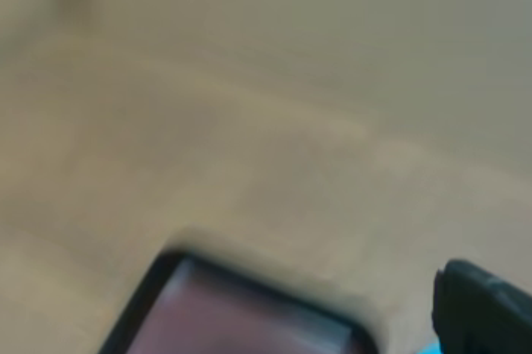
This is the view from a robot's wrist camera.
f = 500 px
Operator: What's the horizontal offset of the small black-rimmed dark red tray located at (x=149, y=304) from the tool tip in this view? Reply in plain English.
Robot: Looks like 39 mm left.
Operator: How far up or down in the gripper frame must the TCP shift to be aligned with the small black-rimmed dark red tray located at (x=149, y=304)? Reply in plain English.
Robot: Just 259 mm down.
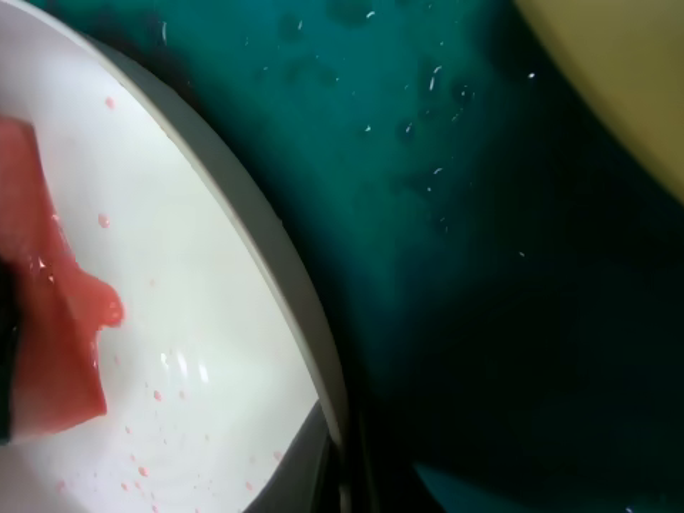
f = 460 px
Operator: What's the horizontal offset of the sponge located at (x=29, y=285) from the tool tip in this view? Reply in plain English.
Robot: Looks like 88 mm left.
Operator: How far up or down in the gripper frame must the TCP shift to be aligned with the sponge located at (x=29, y=285)? Reply in plain English.
Robot: Just 10 mm up.
